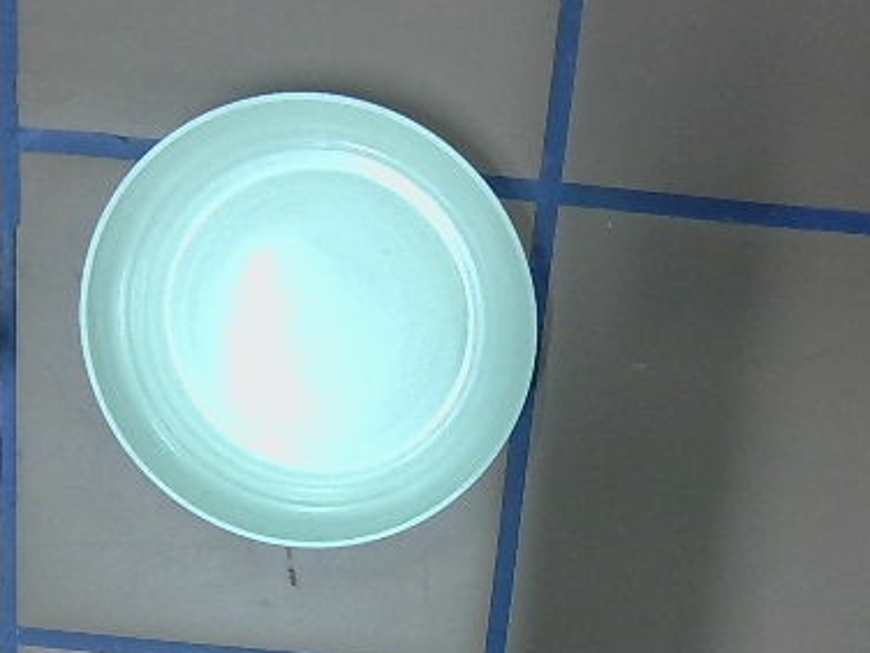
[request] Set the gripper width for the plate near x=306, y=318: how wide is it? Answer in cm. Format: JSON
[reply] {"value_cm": 19.6}
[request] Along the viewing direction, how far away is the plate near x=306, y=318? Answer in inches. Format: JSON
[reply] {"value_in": 18.8}
